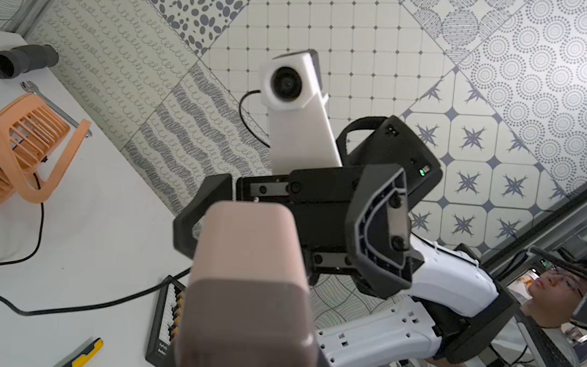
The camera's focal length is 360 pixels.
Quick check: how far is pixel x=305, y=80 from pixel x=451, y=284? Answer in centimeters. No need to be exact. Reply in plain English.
Measured in 3D, the distance from pixel x=305, y=80 to pixel x=451, y=284 is 32 centimeters.
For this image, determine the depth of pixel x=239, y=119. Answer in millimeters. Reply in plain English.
In this image, the depth of pixel x=239, y=119 is roughly 739 millimeters.
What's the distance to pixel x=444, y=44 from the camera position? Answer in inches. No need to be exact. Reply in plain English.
Pixel x=444, y=44 appears at a camera distance of 27 inches.
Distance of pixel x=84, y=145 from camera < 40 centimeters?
Nope
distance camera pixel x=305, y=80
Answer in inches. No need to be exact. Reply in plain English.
The z-distance from the camera to pixel x=305, y=80 is 10 inches.
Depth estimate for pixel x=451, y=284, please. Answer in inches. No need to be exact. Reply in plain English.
Relative to the camera, pixel x=451, y=284 sits at a depth of 18 inches.
